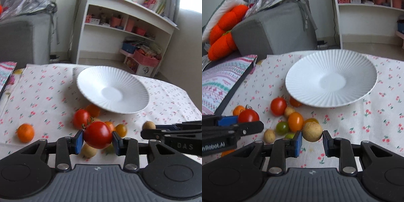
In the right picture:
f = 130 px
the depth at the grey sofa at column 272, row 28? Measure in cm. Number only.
45
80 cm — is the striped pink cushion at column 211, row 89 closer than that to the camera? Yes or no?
Yes.
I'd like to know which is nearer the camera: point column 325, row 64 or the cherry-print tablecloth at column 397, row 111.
cherry-print tablecloth at column 397, row 111
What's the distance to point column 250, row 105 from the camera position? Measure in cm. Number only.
34
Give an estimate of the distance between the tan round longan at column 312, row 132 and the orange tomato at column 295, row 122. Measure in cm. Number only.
10
